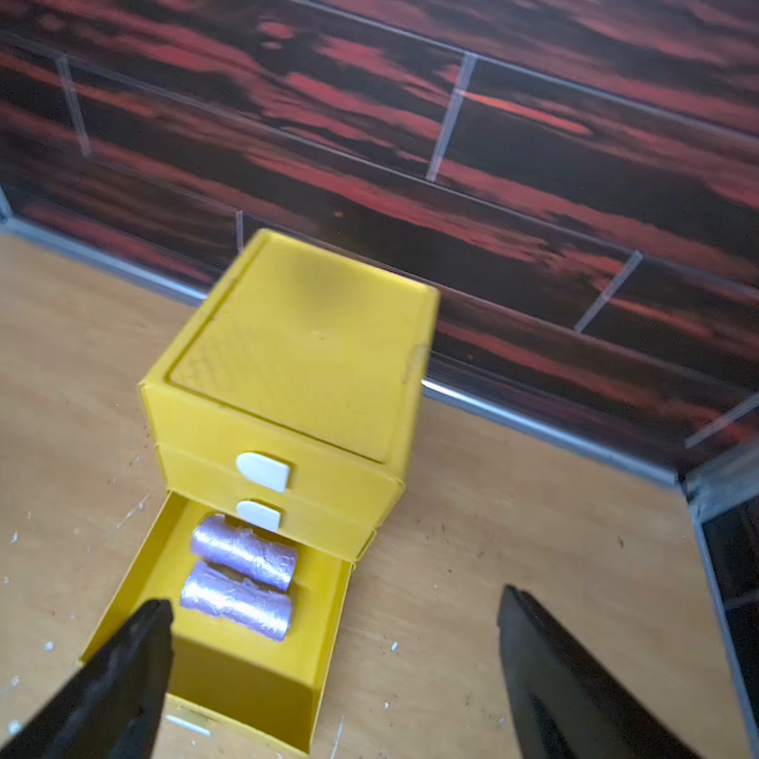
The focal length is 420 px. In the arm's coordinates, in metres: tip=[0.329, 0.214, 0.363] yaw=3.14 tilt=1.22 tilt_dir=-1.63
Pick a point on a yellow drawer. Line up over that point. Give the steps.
Yellow drawer: pixel (297, 355)
Spot straight below the gripper: (256, 749)
Gap right in the picture ~ -0.004 m
Gap up in the picture ~ 0.205 m
Picture right, in the arm's axes = (cos(yaw), sin(yaw)) = (cos(3.14), sin(3.14)) = (-1.000, 0.002)
Picture up, in the arm's axes = (-sin(yaw), cos(yaw)) = (-0.002, -1.000)
Move = gap right * picture right + gap up * picture up = -0.004 * (-1.000, 0.002) + 0.205 * (-0.002, -1.000) = (0.004, -0.205) m
New position = tip + move = (0.329, 0.214) + (0.004, -0.205) = (0.333, 0.009) m
Distance to move = sqrt(0.004**2 + (-0.205)**2) = 0.205 m
Already lined up (within 0.02 m)? 0.205 >= 0.02, so no
